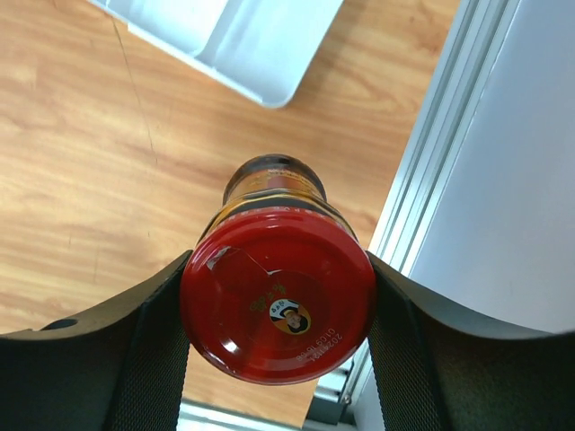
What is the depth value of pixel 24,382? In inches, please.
About 2.0 inches.
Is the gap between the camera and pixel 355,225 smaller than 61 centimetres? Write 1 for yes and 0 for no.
1
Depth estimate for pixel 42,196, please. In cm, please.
About 33.6 centimetres.
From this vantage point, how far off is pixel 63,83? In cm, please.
About 31.2 centimetres.
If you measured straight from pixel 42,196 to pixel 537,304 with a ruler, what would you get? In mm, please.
About 425 millimetres.
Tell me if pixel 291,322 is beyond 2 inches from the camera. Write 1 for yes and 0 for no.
1
